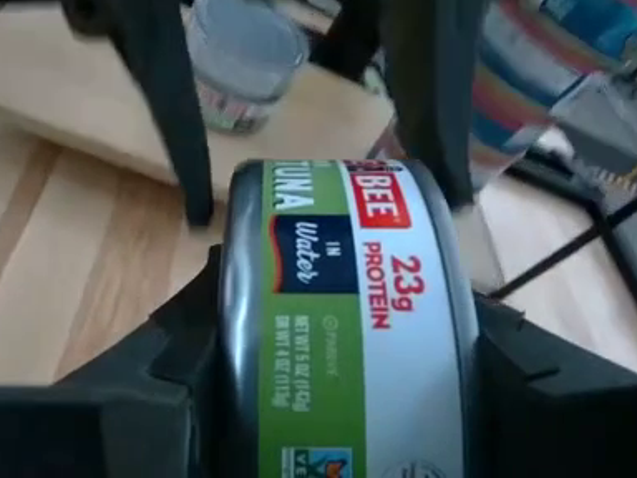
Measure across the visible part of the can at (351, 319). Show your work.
Actual size ≈ 3.4 cm
Edges: (221, 318), (474, 320)
Apparent size = sqrt((474 - 221)^2 + (320 - 318)^2) = 253 px
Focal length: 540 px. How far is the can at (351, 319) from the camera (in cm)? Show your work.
Depth = focal length * actual size / apparent size = 540 * 3.4 / 253 = 7.3 cm
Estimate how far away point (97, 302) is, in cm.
30.3
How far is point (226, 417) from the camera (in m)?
0.070
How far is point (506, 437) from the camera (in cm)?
6.3
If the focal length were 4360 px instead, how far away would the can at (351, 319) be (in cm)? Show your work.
Depth = focal length * actual size / apparent size = 4360 * 3.4 / 253 = 58.6 cm
